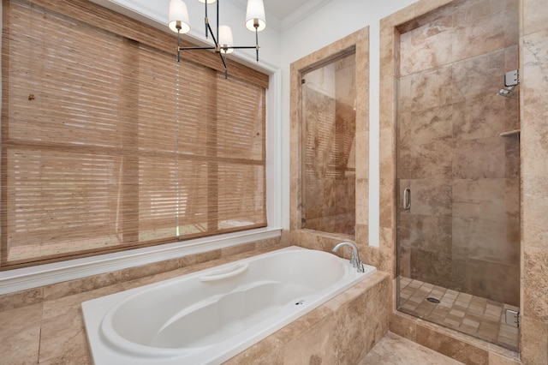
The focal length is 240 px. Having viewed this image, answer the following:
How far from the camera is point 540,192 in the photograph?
1.24 m

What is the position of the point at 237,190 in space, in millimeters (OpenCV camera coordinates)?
(-369, 82, 2469)

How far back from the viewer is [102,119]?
1678mm

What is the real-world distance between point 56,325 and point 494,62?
2866mm

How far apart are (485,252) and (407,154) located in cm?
90

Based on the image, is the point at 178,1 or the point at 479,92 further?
the point at 479,92

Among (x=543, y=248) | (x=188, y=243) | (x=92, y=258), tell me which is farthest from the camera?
(x=188, y=243)

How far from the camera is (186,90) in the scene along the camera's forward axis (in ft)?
6.83

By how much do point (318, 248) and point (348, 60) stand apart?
1755 mm

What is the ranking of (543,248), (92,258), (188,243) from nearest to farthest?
1. (543,248)
2. (92,258)
3. (188,243)

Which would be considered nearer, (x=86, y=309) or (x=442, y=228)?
(x=86, y=309)

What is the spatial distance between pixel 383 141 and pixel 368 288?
1064 millimetres

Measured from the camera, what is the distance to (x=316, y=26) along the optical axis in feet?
7.71

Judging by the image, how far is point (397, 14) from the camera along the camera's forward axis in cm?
180

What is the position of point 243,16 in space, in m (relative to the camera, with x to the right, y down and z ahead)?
(-0.29, -1.58, 2.32)

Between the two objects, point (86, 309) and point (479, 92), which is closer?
point (86, 309)

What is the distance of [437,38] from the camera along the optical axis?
6.39 ft

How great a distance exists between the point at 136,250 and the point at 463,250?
8.41 feet

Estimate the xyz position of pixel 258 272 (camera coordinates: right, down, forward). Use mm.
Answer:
(-131, 747, 2014)

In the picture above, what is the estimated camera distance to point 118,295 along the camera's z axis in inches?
56.1

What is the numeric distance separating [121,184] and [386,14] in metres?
2.36

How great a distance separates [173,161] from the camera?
79.1 inches

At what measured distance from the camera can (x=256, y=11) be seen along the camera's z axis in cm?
129
